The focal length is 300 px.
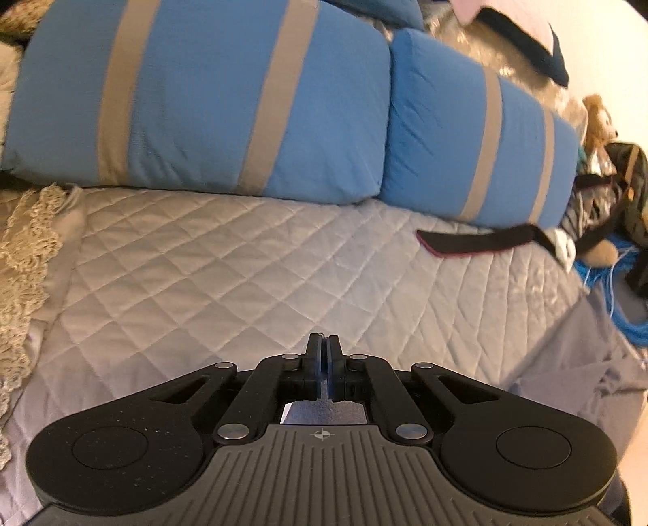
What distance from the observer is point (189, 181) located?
1.195ft

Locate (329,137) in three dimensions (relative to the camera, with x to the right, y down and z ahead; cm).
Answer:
(1.2, -18.8, 38.7)

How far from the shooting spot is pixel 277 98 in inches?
13.21

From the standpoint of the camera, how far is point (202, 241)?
32.6 centimetres

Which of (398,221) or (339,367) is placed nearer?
(339,367)

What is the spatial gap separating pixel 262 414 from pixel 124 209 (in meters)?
0.363

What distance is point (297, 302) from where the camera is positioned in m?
0.300

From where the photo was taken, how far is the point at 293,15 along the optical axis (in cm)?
29.3

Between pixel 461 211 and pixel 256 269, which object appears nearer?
pixel 256 269

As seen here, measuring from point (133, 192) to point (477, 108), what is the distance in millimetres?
568

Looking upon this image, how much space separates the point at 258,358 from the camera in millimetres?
242

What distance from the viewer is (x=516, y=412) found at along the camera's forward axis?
2.39 inches

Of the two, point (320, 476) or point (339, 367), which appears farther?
point (339, 367)

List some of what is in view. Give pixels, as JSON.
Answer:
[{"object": "plush toy", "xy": [599, 125]}]

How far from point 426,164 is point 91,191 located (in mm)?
512

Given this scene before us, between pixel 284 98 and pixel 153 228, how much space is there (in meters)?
0.229

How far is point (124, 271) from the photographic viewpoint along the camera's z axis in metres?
0.263

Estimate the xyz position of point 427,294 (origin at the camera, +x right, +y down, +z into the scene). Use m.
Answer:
(0.133, 0.024, 0.358)
